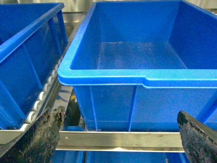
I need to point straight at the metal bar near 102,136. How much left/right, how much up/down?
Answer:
Slide 0.8 in to the left and 6.3 in down.
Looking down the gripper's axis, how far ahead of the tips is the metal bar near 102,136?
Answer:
Roughly 4.2 in.
